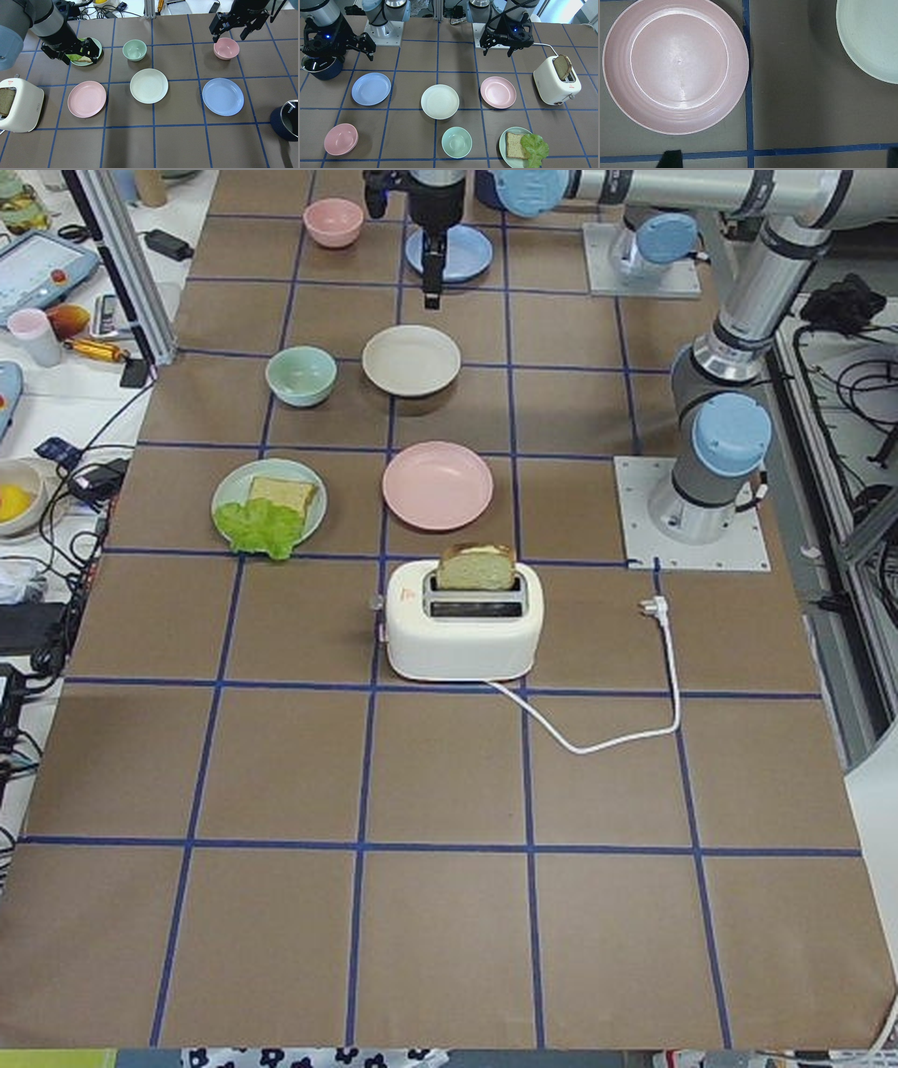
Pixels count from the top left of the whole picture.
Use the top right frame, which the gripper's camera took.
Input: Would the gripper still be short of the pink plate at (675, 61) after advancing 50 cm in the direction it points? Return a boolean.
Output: False
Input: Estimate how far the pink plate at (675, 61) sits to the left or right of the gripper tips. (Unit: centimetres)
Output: Left: 13.4 cm.
